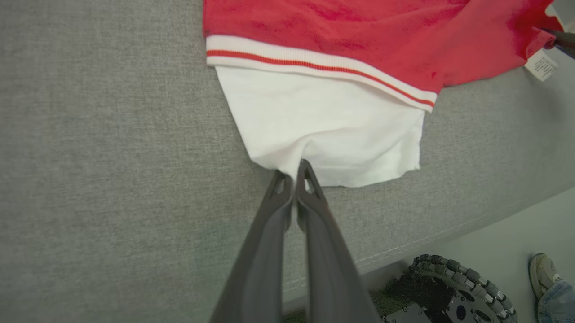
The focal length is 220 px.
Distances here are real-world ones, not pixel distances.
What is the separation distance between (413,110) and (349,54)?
0.065 meters

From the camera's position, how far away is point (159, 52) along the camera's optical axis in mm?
119

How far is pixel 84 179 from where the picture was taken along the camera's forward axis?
0.331 feet

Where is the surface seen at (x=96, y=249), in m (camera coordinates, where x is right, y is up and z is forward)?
(-0.090, -0.045, 0.100)

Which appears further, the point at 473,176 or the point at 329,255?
the point at 473,176

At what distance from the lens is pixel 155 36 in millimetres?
120

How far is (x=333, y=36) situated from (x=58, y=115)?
16.1cm

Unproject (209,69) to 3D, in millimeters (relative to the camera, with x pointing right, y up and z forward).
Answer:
(-45, 50, 127)

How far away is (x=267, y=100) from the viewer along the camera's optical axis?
0.133 m

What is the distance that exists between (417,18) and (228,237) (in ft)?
0.709

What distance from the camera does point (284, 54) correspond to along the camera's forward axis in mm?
138

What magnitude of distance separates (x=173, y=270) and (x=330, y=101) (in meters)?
0.133

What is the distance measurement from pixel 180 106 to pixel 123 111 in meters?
0.027

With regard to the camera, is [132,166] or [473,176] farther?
[473,176]

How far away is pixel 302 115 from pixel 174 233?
97mm

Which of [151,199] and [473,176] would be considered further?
[473,176]

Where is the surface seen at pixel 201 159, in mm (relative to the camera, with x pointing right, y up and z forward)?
(-46, -3, 119)

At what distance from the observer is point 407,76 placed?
16.4cm

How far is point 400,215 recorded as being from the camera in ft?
0.523

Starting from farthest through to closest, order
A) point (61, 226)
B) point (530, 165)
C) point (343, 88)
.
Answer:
1. point (530, 165)
2. point (343, 88)
3. point (61, 226)

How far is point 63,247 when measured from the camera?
95 mm

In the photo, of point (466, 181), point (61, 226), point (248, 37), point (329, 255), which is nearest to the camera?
point (329, 255)

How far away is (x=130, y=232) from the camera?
0.344 ft
